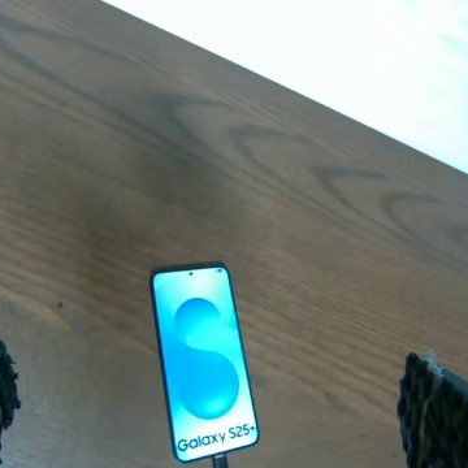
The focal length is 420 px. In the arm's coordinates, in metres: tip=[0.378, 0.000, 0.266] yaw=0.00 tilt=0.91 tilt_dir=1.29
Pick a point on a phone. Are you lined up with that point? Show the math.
Phone: pixel (212, 416)
Spot straight below the gripper: (90, 404)
Gap right in the picture ≈ 0.099 m
Gap up in the picture ≈ -0.007 m
Picture right, in the arm's axes = (cos(yaw), sin(yaw)) = (cos(0.00), sin(0.00)) = (1.000, 0.000)
Picture up, in the arm's axes = (-sin(yaw), cos(yaw)) = (0.000, 1.000)
Move = gap right · picture right + gap up · picture up = 0.099 · (1.000, 0.000) + (-0.007) · (0.000, 1.000) = (0.099, -0.007) m
Target = tip + move = (0.378, 0.000) + (0.099, -0.007) = (0.477, -0.007) m
Length of the move = √(0.099² + (-0.007)²) = 0.099 m
Lined up (within 0.02 m)? 0.099 ≥ 0.02, so no
